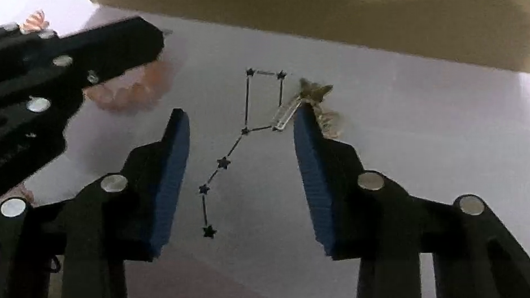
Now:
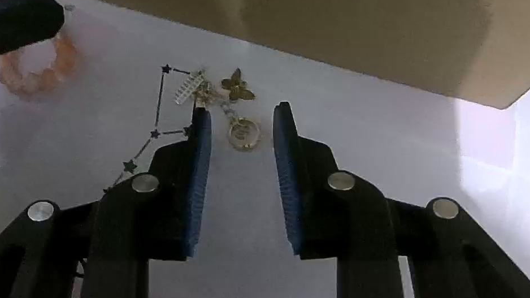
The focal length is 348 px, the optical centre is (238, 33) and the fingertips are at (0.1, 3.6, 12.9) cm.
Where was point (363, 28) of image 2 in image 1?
[422, 13]
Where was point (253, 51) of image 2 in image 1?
[328, 49]
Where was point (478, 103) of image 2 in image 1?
out of view
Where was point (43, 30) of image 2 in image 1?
[144, 56]
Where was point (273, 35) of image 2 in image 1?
[344, 31]
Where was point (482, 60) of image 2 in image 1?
out of view
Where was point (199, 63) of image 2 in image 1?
[280, 64]
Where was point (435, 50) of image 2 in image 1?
[490, 25]
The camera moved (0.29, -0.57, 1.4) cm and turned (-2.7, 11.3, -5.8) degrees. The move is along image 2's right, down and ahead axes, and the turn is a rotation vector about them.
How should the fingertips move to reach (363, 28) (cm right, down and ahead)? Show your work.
Match in image 1: (422, 13)
Lens distortion: too large to triangulate
Estimated depth ~ 12.3 cm
Right of the camera ~ 4.6 cm
Down from the camera ~ -0.2 cm
From the fingertips = (right, down, depth) - fingertips = (4.6, -0.2, 12.3) - (0.1, 3.6, 12.9) = (4.5, -3.8, -0.6) cm
If I closed now, would that point be between the fingertips? no
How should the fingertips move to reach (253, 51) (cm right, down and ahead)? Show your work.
Match in image 1: (328, 49)
Lens distortion: small
Without the rotation = (328, 49) rotated by (2.7, -11.3, 5.8) degrees = (256, 38)
Disparity in y = 38 - 51 = -13 px
Pixels from centre = 38 - 33 = 5 px
Depth = (focal length * move down - pixels from centre * move ahead) / disparity = (348 * (-0.57) - 5 * 1.4) / (-13) = (-198.36 - 7) / (-13) = -205.36 / (-13) = 15.8 cm
Right of the camera = (x - centre x) * depth / focal length = (253 - 238) * 15.8 / 348 = 0.7 cm
Down from the camera = (y - centre y) * depth / focal length = (51 - 33) * 15.8 / 348 = 0.8 cm
From the fingertips = (right, down, depth) - fingertips = (0.7, 0.8, 15.8) - (0.1, 3.6, 12.9) = (0.6, -2.8, 2.9) cm
If I closed now, would that point be between the fingertips? no
